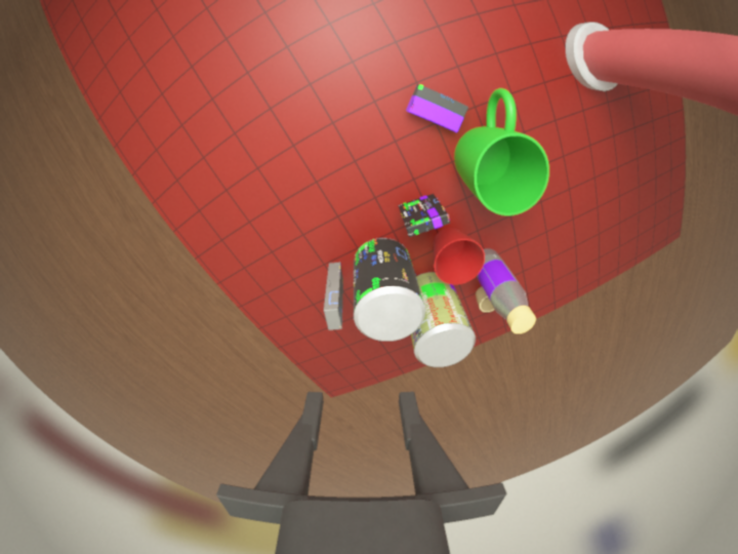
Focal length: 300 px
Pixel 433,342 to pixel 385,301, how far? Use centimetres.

8 centimetres

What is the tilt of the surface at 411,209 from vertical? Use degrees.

0 deg

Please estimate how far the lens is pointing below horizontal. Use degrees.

55 deg

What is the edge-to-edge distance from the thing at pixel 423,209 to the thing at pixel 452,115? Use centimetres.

8 centimetres

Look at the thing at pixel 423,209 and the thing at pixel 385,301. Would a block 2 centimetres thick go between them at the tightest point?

yes

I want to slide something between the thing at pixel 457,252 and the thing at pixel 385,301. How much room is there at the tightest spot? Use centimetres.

2 centimetres

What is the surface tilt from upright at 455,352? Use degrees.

90 deg

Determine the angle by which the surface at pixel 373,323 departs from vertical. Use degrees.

90 deg

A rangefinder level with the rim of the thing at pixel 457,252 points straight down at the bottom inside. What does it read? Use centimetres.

5 centimetres

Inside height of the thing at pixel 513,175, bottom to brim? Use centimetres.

8 centimetres

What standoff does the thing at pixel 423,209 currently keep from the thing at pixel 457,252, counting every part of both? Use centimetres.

3 centimetres

